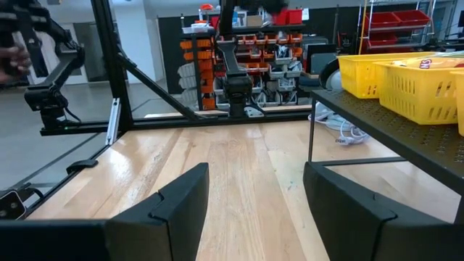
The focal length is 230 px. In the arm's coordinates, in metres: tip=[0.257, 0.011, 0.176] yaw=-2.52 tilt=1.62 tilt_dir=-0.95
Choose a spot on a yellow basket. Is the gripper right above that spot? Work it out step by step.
Yellow basket: at (417, 93)
Going straight down, the gripper lands: below the picture
Error right in the picture ≈ 0.173 m
Error up in the picture ≈ 0.130 m
Picture right, in the arm's axes = (cos(yaw), sin(yaw)) = (cos(-2.52), sin(-2.52)) = (-0.813, -0.582)
Picture up, in the arm's axes = (-sin(yaw), cos(yaw)) = (0.582, -0.813)
Move = error right × picture right + error up × picture up = 0.173 × (-0.813, -0.582) + 0.130 × (0.582, -0.813) = (-0.065, -0.206) m
Goal = tip + move = (0.257, 0.011) + (-0.065, -0.206) = (0.192, -0.195) m
Length of the move = √((-0.065)² + (-0.206)²) = 0.216 m
Lined up (within 0.02 m)? 0.216 ≥ 0.02, so no
